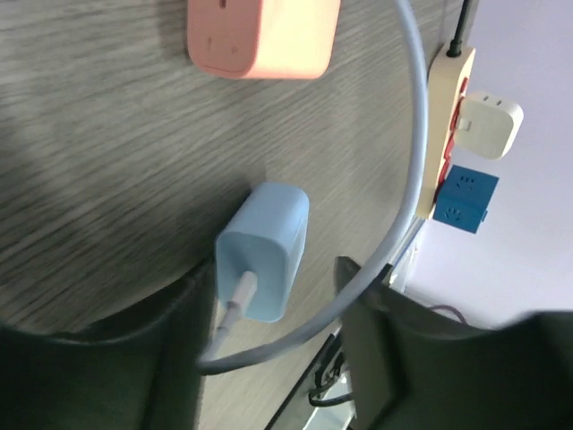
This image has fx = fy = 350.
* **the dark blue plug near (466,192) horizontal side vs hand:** right
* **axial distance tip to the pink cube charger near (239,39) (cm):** 1.6
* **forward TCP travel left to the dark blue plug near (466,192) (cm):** 22.3
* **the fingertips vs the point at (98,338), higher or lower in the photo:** higher
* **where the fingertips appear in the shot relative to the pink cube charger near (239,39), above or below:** below
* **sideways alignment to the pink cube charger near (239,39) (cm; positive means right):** -0.9
